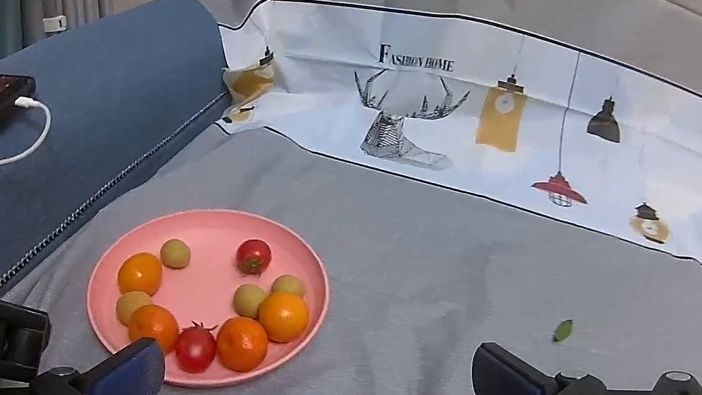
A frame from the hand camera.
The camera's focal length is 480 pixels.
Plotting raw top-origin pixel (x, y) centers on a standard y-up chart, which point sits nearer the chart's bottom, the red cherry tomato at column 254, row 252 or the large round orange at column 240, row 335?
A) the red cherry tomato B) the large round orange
A)
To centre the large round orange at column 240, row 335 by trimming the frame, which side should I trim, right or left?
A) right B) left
A)
